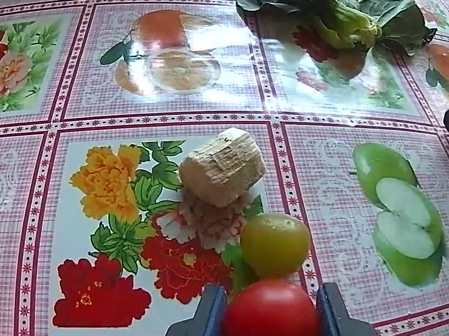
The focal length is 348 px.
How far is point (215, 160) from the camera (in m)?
0.14
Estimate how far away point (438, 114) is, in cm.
23.5
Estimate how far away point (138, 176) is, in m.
0.15
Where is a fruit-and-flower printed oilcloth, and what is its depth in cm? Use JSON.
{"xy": [175, 3], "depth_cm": 22.2}
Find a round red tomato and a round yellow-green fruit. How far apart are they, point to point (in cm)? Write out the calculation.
Round red tomato: pixel (272, 325), depth ≈ 10.1 cm
Round yellow-green fruit: pixel (275, 244), depth ≈ 13.1 cm
Gap across the image ≈ 2.2 cm
Depth gap = 13.1 − 10.1 = 3.0 cm
Straight-line distance = √(gap across the image² + depth gap²) = √(2.2² + 3.0²) = 3.7 cm
